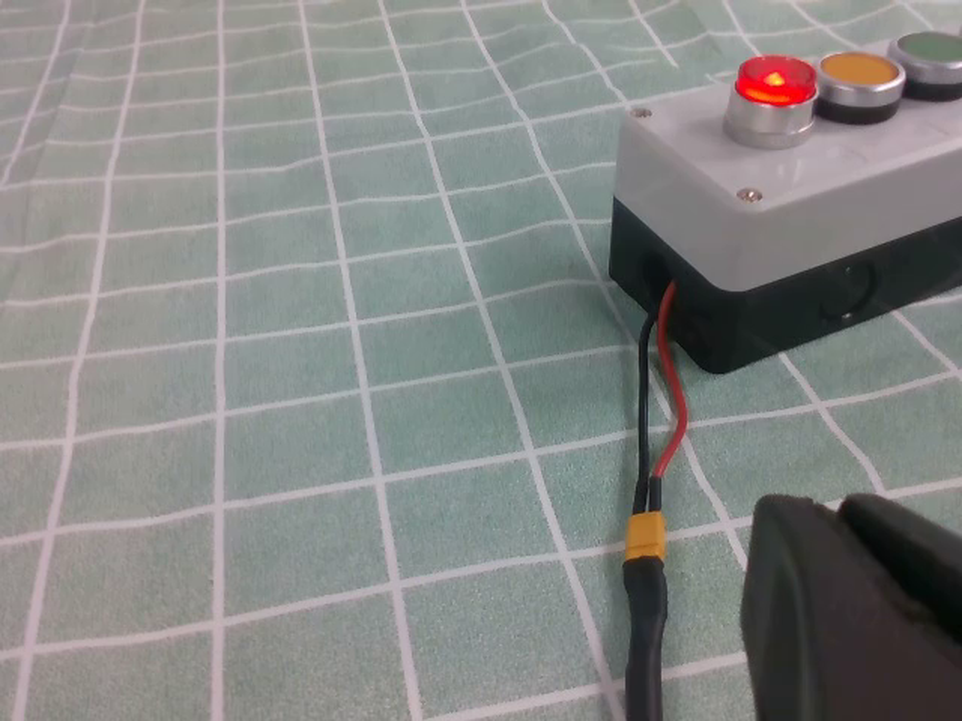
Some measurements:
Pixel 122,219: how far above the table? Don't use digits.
Zero millimetres
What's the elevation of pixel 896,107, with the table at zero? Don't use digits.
Sixty-eight millimetres
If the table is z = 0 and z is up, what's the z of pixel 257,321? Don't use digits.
Zero millimetres
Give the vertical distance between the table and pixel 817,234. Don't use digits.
Forty-seven millimetres
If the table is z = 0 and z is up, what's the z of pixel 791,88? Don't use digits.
Eighty-two millimetres
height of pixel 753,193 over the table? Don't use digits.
Sixty-four millimetres
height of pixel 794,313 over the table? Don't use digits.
Sixteen millimetres
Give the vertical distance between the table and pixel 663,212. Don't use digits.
Forty-five millimetres
